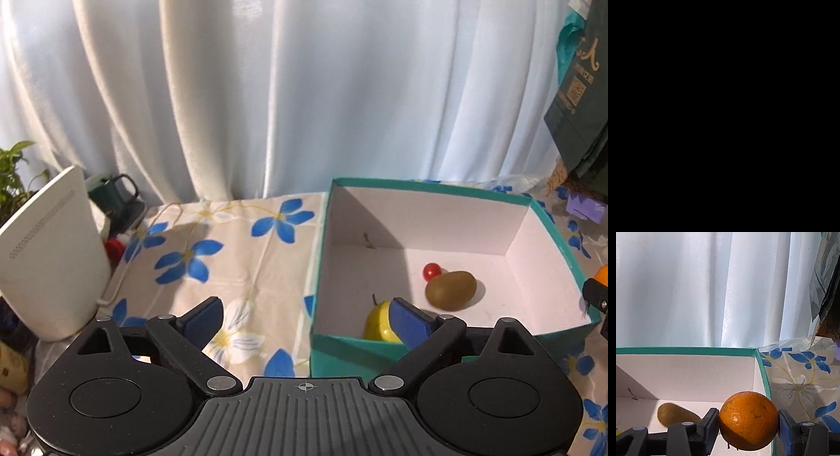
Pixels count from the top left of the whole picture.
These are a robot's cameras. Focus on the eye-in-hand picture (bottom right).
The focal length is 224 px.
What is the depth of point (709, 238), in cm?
42.7
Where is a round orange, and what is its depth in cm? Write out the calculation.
Location: (748, 421)
Edge pixels: (748, 391), (748, 451)
Size in pixels = 451 - 391 = 60 px
Physical size ≈ 3.3 cm
Distance from the camera = focal length × physical size / size in pixels = 224 × 3.3 / 60 = 12.3 cm
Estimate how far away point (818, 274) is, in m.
0.389
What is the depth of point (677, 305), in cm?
48.9
